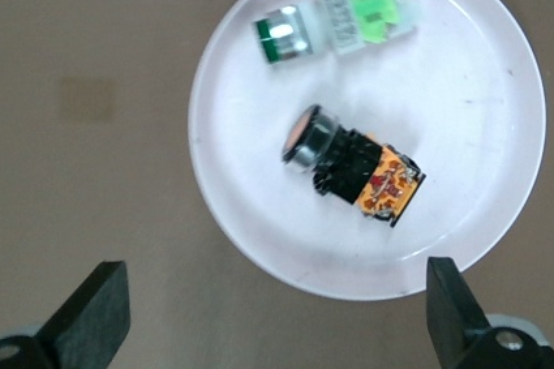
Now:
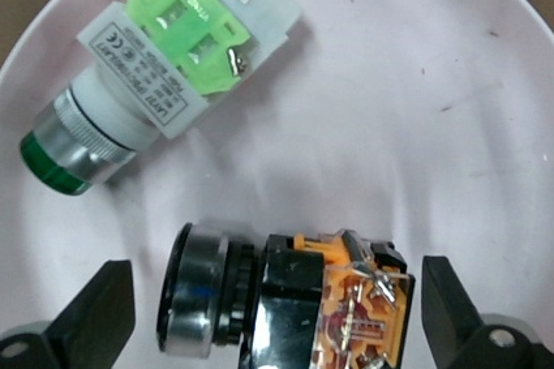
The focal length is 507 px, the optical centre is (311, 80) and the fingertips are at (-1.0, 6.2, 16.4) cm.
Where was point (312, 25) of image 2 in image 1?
[418, 28]
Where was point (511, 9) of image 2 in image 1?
[525, 63]
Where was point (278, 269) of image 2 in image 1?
[360, 144]
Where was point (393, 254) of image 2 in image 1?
[414, 163]
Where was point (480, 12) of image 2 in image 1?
[508, 58]
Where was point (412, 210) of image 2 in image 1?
[428, 148]
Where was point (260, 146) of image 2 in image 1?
[363, 80]
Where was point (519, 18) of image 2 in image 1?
[527, 69]
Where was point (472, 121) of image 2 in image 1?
[479, 115]
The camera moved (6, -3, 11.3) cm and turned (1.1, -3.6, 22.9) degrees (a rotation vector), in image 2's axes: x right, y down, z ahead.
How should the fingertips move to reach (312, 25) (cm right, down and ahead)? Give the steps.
Same point in image 1: (418, 28)
Lens distortion: small
Without the rotation = (418, 28) rotated by (-1.1, 3.6, -22.9) degrees = (423, -7)
Parallax in x = 423 - 312 = 111 px
Pixels from centre = 423 - 311 = 112 px
Depth = (focal length · move right - pixels from centre · move ahead) / parallax = (507 · 6 - 112 · 11.3) / 111 = (3042 - 1265.6) / 111 = 1776.4 / 111 = 16.0 cm
Right of the camera = (x - centre x) · depth / focal length = (312 - 311) · 16.0 / 507 = 0.0 cm
Down from the camera = (y - centre y) · depth / focal length = (25 - 80) · 16.0 / 507 = -1.7 cm
From the fingertips = (right, down, depth) - fingertips = (0.0, -1.7, 16.0) - (-1.0, 6.2, 16.4) = (1.0, -7.9, -0.4) cm
Between the fingers? no
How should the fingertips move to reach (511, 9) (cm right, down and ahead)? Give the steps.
Same point in image 1: (525, 63)
Lens distortion: small
Without the rotation = (525, 63) rotated by (-1.1, 3.6, -22.9) degrees = (540, -18)
Parallax in x = 540 - 511 = 29 px
Pixels from centre = 540 - 311 = 229 px
Depth = (focal length · move right - pixels from centre · move ahead) / parallax = (507 · 6 - 229 · 11.3) / 29 = (3042 - 2587.7) / 29 = 454.3 / 29 = 15.7 cm
Right of the camera = (x - centre x) · depth / focal length = (511 - 311) · 15.7 / 507 = 6.2 cm
Down from the camera = (y - centre y) · depth / focal length = (9 - 80) · 15.7 / 507 = -2.2 cm
From the fingertips = (right, down, depth) - fingertips = (6.2, -2.2, 15.7) - (-1.0, 6.2, 16.4) = (7.2, -8.4, -0.7) cm
Between the fingers? no
